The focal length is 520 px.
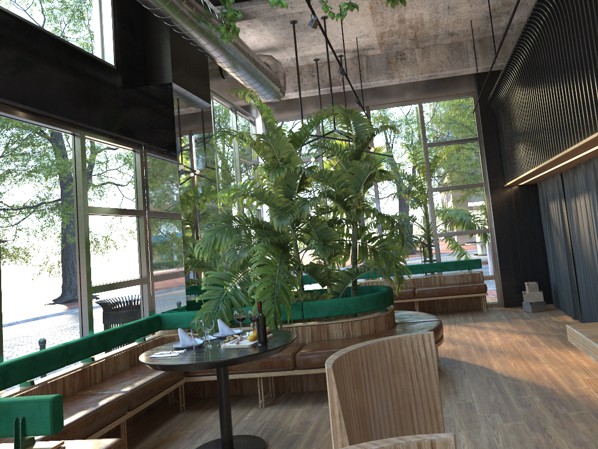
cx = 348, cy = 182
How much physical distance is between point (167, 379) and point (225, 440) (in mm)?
967

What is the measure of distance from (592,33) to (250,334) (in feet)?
11.4

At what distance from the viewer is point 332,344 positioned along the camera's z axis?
4773 millimetres

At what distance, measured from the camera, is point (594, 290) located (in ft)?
20.3

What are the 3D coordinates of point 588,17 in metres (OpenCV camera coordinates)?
(1.90, -1.31, 4.11)

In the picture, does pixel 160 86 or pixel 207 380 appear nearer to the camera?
pixel 207 380

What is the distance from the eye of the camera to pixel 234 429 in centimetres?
413

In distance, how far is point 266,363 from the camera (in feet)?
15.0

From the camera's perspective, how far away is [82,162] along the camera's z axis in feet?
14.9

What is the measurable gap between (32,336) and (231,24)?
9.86 feet

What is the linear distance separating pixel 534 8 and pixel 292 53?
423 centimetres

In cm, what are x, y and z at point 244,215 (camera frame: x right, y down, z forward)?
(-118, 37, 591)

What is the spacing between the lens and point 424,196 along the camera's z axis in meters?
9.31

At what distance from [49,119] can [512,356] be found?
498 centimetres

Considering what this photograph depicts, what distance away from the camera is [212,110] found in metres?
7.65

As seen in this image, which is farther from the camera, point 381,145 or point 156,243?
point 381,145

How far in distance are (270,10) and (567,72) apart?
3.14m

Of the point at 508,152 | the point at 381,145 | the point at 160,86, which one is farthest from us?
the point at 381,145

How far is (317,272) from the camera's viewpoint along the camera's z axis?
5.57 metres

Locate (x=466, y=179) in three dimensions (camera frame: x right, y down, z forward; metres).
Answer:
(2.11, -0.06, 9.23)

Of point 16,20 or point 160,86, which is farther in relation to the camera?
point 160,86

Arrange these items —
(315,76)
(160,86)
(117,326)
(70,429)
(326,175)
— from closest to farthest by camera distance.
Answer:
1. (70,429)
2. (117,326)
3. (160,86)
4. (326,175)
5. (315,76)

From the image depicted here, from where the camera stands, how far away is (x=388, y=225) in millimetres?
5687
